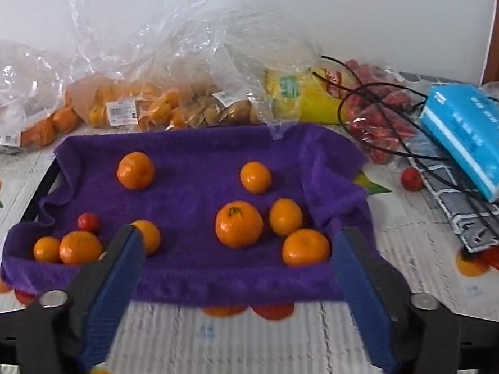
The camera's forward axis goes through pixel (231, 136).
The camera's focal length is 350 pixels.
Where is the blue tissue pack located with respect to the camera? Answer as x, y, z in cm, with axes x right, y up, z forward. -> [27.1, -0.1, 30.9]
